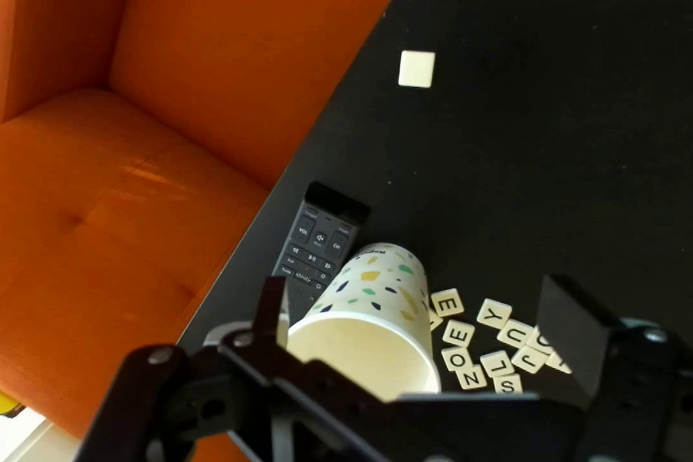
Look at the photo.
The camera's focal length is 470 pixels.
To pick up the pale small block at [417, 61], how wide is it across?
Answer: I'd say 1.9 cm.
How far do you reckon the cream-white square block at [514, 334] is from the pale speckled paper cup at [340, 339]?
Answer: About 12.7 cm, straight-line.
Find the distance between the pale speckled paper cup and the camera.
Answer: 30.3 cm or so.
